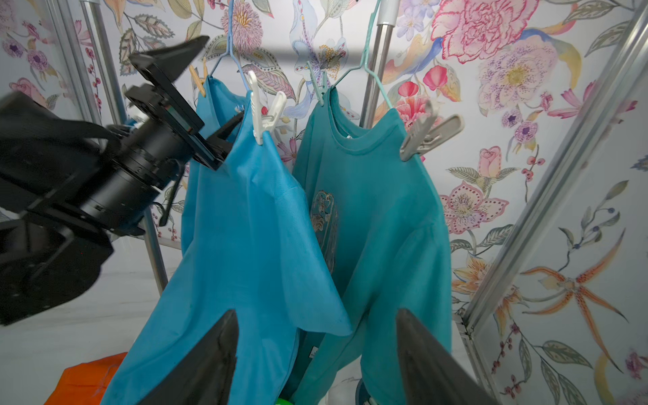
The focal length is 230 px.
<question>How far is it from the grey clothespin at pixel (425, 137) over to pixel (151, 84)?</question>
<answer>26.5 centimeters.</answer>
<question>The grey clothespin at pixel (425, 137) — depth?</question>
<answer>17.9 centimeters.</answer>
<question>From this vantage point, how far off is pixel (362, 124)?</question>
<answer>32.6 centimeters.</answer>
